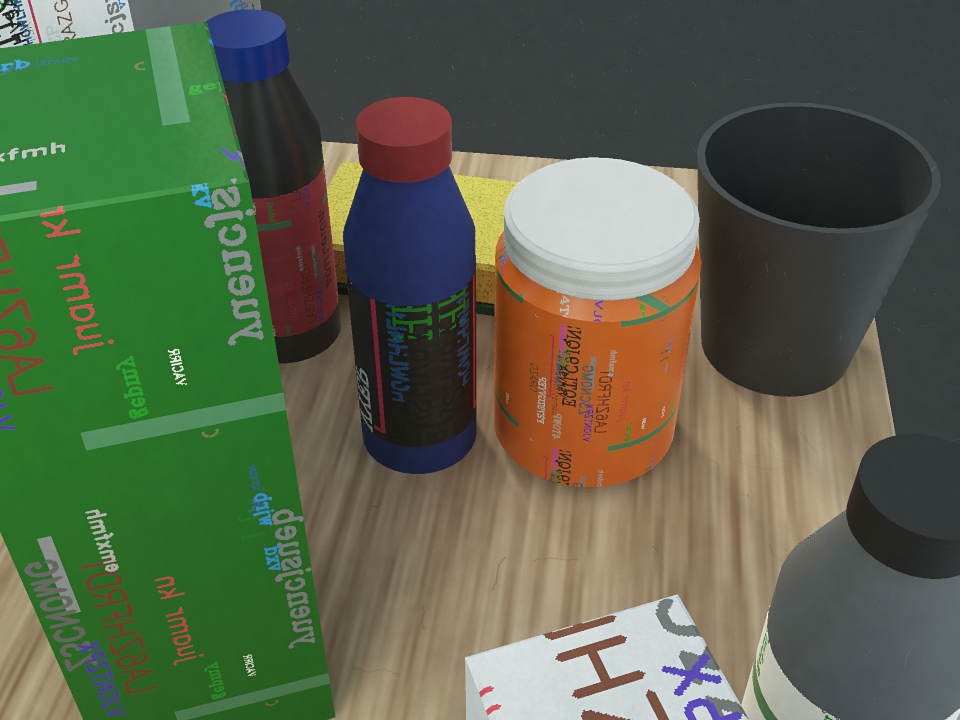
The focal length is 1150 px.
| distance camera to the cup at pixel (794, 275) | 41.7 centimetres |
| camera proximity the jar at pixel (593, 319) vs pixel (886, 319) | the jar at pixel (593, 319) |
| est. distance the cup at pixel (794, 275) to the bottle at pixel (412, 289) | 14.2 centimetres |
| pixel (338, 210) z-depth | 51.9 centimetres |
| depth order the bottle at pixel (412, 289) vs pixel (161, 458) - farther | the bottle at pixel (412, 289) |
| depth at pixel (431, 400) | 41.3 centimetres |
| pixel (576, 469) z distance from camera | 42.0 centimetres |
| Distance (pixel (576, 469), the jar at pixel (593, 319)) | 7.2 centimetres |
